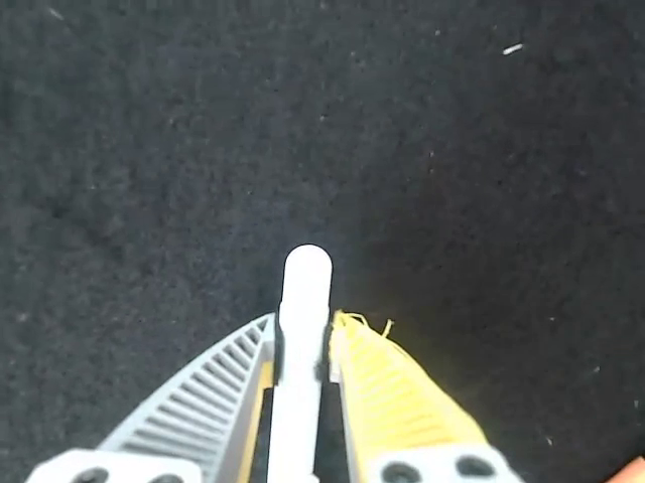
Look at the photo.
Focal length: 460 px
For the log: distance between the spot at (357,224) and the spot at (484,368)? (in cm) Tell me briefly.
~5.2 cm
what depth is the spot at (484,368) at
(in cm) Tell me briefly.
It's about 12.0 cm away.
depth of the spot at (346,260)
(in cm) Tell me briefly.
11.1 cm or so.
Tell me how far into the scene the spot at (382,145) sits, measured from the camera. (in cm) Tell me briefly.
The spot at (382,145) sits about 10.3 cm away.
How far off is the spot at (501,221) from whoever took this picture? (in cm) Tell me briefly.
It's 10.9 cm away.
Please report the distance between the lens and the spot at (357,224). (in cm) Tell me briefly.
Its depth is about 10.9 cm.
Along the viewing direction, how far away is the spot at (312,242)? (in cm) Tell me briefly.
It's 11.1 cm away.
